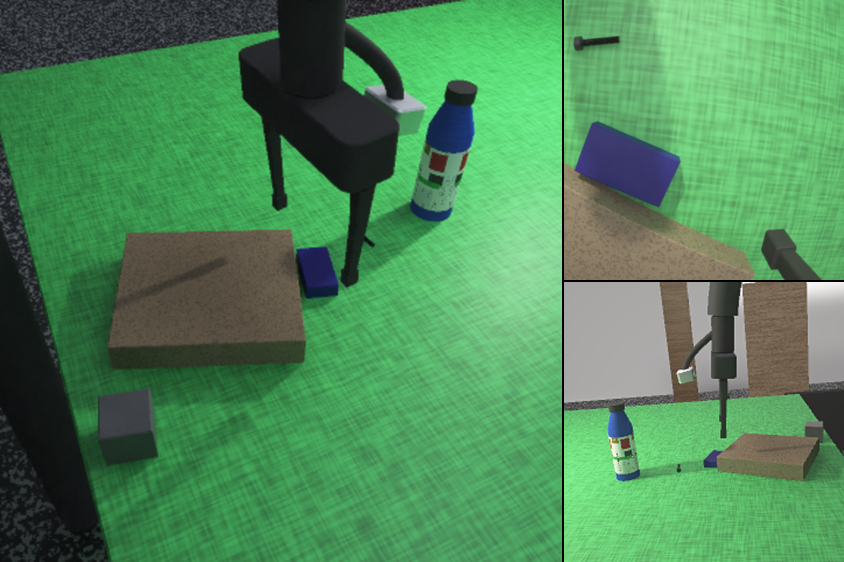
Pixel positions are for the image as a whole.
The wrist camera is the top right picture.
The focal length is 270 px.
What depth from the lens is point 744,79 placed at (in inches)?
6.77

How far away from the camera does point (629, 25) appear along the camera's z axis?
15.6cm

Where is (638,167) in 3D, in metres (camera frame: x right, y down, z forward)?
(-0.038, 0.016, 0.154)

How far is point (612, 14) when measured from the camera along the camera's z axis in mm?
153

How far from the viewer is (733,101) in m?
0.173

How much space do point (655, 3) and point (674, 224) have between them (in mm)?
145

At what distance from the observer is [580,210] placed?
138 mm

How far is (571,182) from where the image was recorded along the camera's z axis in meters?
0.142

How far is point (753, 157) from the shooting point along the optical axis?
0.594 feet

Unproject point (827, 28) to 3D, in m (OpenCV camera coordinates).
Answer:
(0.094, -0.081, 0.176)

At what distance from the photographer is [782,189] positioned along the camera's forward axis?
0.618ft

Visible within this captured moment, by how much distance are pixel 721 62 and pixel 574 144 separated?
0.109 meters
